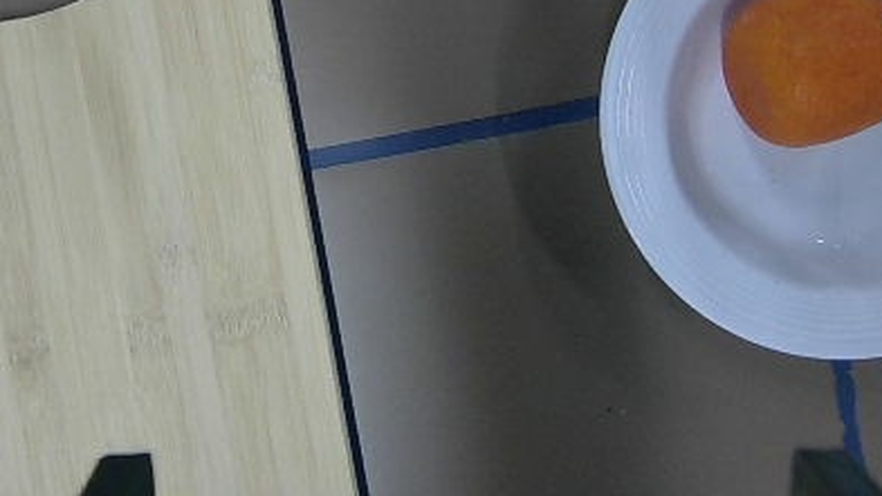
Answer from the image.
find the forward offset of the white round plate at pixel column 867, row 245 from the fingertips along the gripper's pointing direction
325 mm
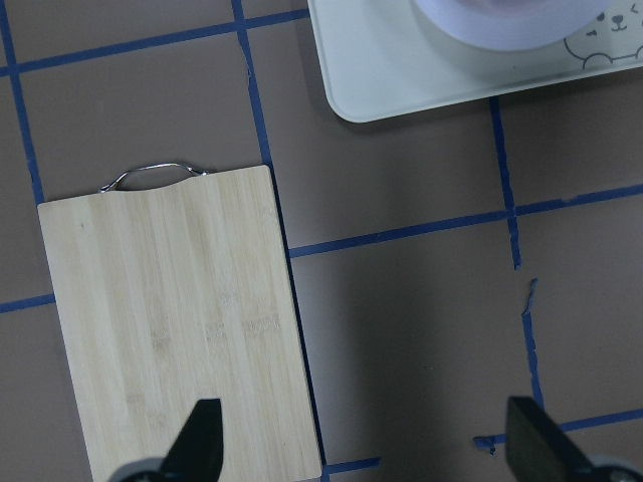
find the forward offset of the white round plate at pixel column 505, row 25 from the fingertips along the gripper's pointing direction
340 mm
